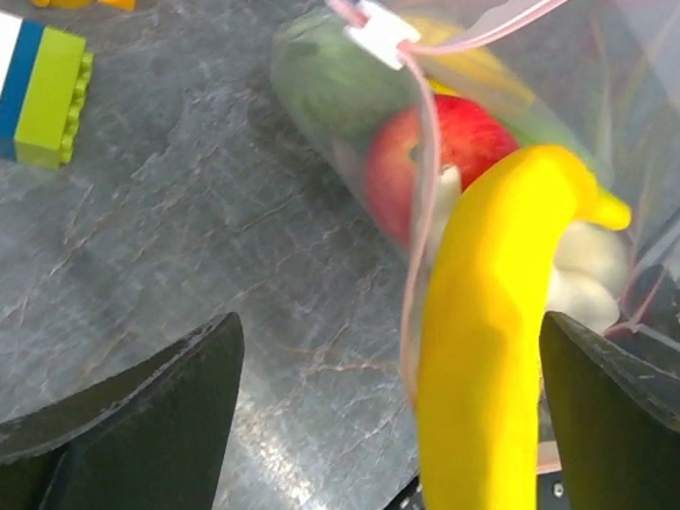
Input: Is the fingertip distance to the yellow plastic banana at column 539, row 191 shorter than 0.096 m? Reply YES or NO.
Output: YES.
